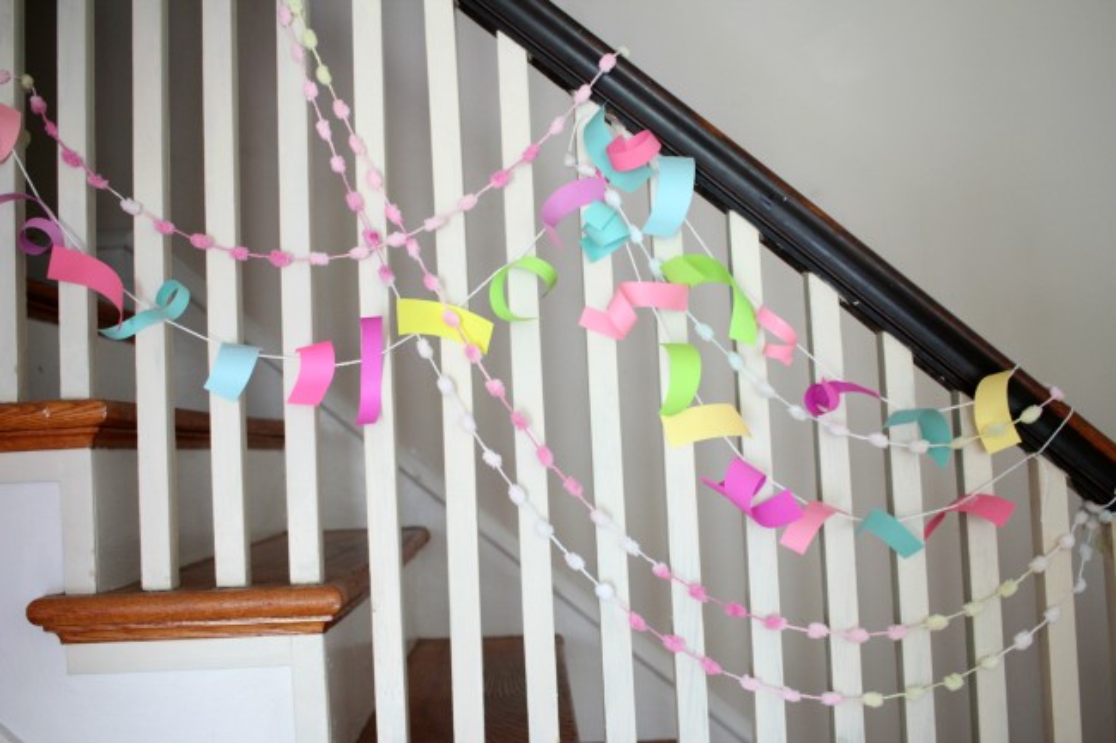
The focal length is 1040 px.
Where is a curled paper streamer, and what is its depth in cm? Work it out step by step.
Location: (371, 369)
Edges: (369, 422), (373, 318)
Size in the image = sqrt((373 - 369)**2 + (422 - 318)**2) = 104 px
True size ~ 10.8 cm
Distance from the camera = focal length * true size / size in the image = 1040 * 10.8 / 104 = 108.0 cm
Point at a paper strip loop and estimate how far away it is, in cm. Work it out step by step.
Location: (749, 488)
Edges: (703, 477), (795, 520)
Size in the image = sqrt((795 - 703)**2 + (520 - 477)**2) = 102 px
True size ~ 10.7 cm
Distance from the camera = focal length * true size / size in the image = 1040 * 10.7 / 102 = 109.1 cm
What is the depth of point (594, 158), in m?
1.105
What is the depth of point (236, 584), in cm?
107.5
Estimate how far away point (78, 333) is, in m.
1.095
